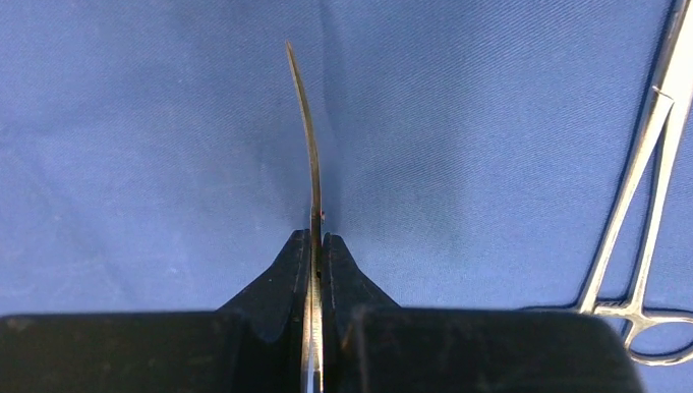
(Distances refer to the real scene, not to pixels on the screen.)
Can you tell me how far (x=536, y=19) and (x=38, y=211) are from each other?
18.8 centimetres

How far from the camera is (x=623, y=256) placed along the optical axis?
5.67 inches

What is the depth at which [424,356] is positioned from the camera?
33 millimetres

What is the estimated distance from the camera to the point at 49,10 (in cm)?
11.6

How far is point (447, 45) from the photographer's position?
0.359 feet

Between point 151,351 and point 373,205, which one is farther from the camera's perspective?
point 373,205

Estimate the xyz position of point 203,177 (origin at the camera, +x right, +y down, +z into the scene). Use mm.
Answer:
(-49, -6, 147)

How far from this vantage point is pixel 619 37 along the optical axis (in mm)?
103

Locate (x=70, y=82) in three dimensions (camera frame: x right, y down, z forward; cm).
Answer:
(-8.6, -3.5, 13.0)

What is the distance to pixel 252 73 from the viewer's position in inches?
4.76

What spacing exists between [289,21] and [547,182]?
0.086 metres

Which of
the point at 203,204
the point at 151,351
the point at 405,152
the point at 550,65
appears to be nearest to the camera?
the point at 151,351

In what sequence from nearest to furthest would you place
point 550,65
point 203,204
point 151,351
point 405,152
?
point 151,351
point 550,65
point 405,152
point 203,204

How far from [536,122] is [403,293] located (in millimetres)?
82

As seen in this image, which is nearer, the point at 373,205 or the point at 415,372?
the point at 415,372

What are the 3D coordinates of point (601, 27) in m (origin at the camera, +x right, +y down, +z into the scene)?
(0.058, -0.039, 0.103)

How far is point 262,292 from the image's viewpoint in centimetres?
9.2

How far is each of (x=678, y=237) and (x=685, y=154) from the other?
3.1cm

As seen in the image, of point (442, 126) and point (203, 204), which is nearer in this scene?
point (442, 126)

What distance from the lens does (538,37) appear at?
10.6 centimetres

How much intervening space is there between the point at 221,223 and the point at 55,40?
0.255 ft

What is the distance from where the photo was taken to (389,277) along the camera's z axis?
16.6 cm

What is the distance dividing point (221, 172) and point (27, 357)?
117 millimetres
